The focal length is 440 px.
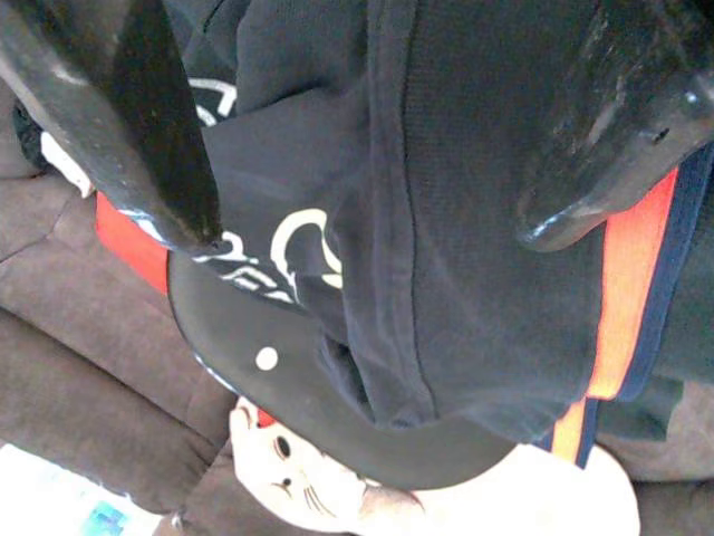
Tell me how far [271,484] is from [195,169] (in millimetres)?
843

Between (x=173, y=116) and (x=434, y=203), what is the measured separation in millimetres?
76

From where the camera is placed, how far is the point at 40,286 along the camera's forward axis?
0.835 meters

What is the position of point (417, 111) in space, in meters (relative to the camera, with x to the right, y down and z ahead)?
(0.016, -0.041, 0.114)

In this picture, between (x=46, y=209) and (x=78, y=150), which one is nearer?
(x=78, y=150)

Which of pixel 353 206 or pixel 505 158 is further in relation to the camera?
pixel 353 206

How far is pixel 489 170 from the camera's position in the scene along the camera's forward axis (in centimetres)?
11.7

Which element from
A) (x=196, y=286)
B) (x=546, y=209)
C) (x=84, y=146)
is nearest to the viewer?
(x=84, y=146)

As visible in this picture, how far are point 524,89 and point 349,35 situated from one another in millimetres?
51

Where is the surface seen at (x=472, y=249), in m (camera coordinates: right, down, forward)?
(0.035, -0.006, 0.132)

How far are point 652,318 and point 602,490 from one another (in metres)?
0.573

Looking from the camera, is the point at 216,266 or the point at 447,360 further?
the point at 216,266

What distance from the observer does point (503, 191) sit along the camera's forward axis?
11.8 centimetres

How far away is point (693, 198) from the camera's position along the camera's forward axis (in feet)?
0.316

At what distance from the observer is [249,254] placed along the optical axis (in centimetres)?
22.3

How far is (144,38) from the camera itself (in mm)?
62

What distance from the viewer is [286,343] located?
382mm

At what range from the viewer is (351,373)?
229 millimetres

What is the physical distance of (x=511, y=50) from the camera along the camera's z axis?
0.101 m

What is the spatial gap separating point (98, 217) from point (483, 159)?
2.756 ft

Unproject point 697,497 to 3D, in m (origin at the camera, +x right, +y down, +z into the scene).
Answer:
(0.469, 0.312, 0.598)

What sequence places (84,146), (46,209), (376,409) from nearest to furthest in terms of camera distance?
1. (84,146)
2. (376,409)
3. (46,209)

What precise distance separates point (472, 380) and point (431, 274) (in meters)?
0.047
